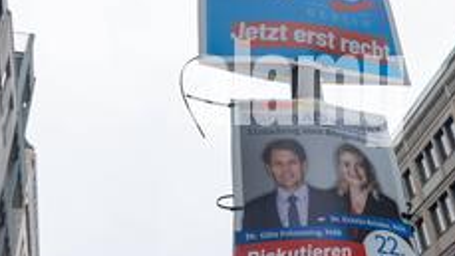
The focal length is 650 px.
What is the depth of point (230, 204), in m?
4.027
